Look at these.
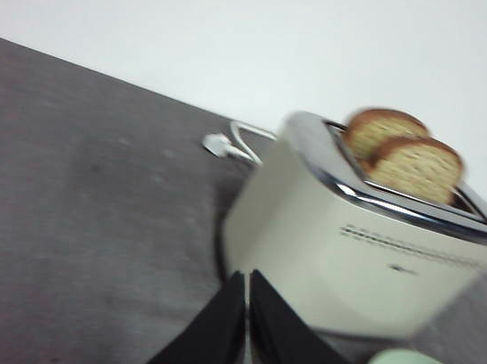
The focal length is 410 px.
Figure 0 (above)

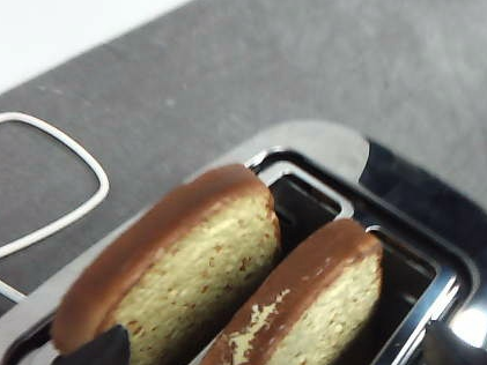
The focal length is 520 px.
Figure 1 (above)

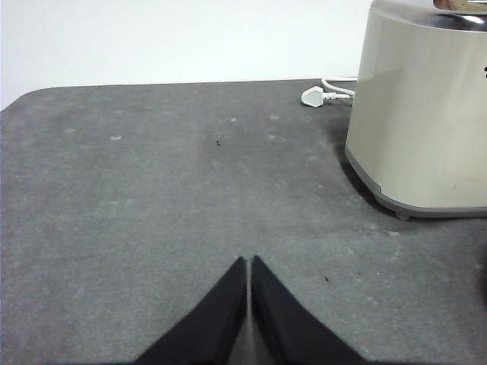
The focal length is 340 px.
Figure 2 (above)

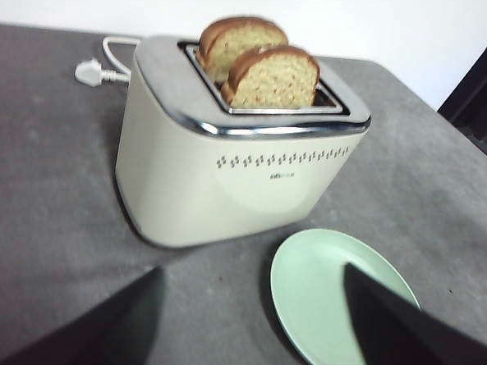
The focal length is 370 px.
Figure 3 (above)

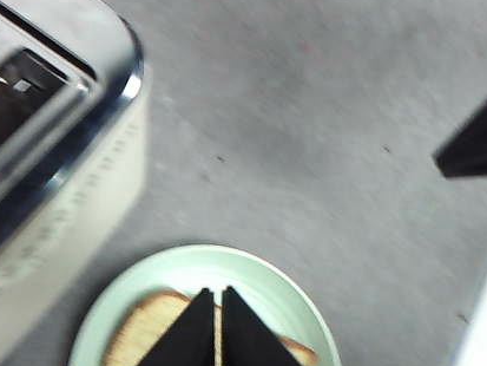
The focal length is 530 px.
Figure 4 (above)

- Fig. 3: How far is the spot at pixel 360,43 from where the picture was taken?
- Around 108.4 cm.
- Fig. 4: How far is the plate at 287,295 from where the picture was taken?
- Around 44.6 cm.
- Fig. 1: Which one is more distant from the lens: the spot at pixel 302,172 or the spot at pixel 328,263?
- The spot at pixel 302,172.
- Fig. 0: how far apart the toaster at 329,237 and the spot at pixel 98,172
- Around 30.0 cm.
